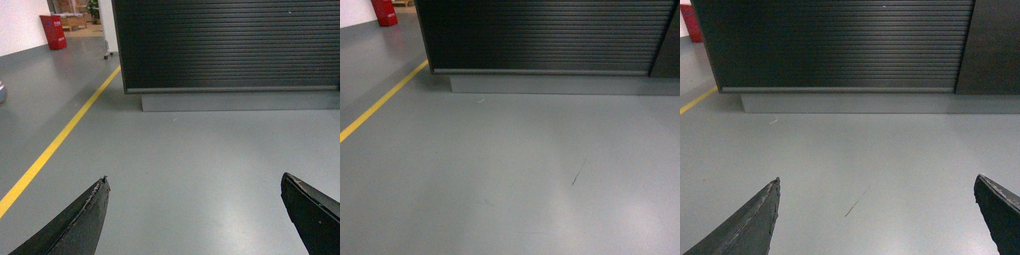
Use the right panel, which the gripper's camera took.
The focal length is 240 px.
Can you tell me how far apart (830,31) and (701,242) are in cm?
124.4

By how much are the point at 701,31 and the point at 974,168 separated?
1468mm

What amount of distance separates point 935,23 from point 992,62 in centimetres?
36.7

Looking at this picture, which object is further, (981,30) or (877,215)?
(981,30)

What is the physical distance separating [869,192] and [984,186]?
822 millimetres

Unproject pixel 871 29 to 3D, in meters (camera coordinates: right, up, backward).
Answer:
(0.108, 0.489, -1.188)

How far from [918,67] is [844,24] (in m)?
0.44

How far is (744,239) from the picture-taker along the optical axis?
7.5cm

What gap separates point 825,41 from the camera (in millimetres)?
1222

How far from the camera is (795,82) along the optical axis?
52.40 inches

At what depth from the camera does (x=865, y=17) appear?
116.3cm

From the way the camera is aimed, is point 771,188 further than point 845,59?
No

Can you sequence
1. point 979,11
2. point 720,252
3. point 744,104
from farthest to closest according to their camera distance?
point 744,104
point 979,11
point 720,252

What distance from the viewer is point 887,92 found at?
1339 millimetres

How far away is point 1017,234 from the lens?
73 mm

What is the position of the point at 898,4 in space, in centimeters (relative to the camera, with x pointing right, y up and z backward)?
(22.9, 58.5, -113.2)

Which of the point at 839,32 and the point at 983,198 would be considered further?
the point at 839,32

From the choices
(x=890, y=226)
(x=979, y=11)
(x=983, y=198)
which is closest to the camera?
(x=983, y=198)

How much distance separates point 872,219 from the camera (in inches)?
30.61

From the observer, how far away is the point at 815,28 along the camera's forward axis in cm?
119.5

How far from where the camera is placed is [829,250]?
26.92 inches

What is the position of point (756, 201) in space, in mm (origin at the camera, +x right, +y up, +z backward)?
(-34, -27, -85)

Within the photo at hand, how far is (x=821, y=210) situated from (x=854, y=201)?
0.405 feet
